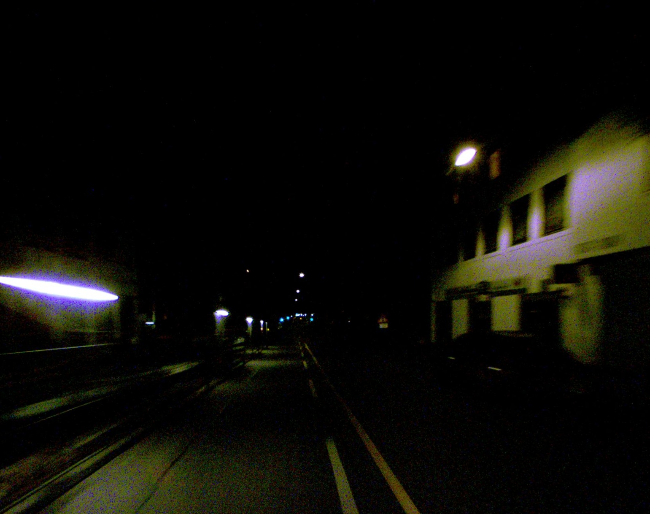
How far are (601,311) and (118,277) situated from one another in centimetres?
2621

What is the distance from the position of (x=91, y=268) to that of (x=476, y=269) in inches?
832

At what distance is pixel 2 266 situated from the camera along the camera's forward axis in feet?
49.7

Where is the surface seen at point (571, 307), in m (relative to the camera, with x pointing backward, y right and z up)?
(-11.80, 7.13, -1.61)

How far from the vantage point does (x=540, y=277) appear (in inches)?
527

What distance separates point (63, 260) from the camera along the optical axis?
1951 cm

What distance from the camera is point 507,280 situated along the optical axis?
50.3ft

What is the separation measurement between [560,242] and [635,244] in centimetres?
326

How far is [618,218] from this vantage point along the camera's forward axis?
992 centimetres

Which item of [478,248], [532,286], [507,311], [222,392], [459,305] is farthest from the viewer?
[459,305]

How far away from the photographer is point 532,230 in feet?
46.0

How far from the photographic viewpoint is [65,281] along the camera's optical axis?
1933cm

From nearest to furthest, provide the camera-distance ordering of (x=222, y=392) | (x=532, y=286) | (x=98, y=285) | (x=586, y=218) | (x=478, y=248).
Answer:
(x=222, y=392), (x=586, y=218), (x=532, y=286), (x=478, y=248), (x=98, y=285)

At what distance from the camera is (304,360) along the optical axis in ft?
59.9

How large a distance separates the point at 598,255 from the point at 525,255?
398cm

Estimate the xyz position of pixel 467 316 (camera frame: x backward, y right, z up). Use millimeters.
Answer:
(-18390, 6594, -2918)

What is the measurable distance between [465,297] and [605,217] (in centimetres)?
905

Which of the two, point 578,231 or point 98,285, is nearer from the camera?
point 578,231

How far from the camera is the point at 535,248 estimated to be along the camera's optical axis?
45.1 ft

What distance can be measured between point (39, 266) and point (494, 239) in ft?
67.3

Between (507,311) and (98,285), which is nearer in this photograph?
(507,311)

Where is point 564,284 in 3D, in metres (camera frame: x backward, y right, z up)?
(-11.54, 6.69, -0.90)
